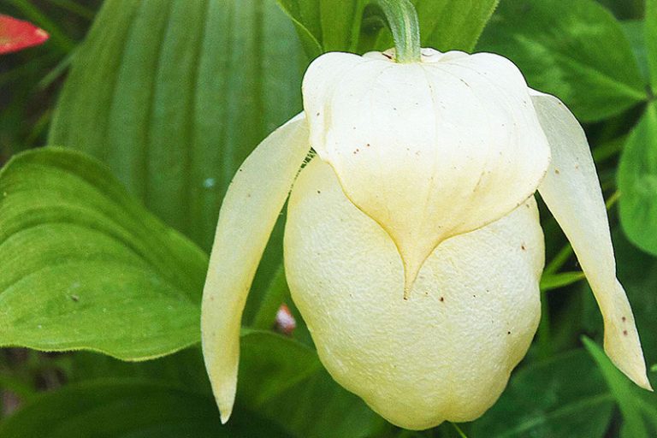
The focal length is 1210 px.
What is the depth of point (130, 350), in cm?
20.2
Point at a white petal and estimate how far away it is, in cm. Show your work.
Position in the image: (245, 248)
Opposite edges: (221, 420), (291, 120)
Apparent span = sqrt((291 - 221)^2 + (420 - 120)^2) = 308 px
Actual span ≈ 5.0 cm
Distance = focal length * actual span / apparent span = 1210 * 5.0 / 308 = 19.6 cm
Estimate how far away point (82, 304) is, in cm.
20.8
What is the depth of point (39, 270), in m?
0.206
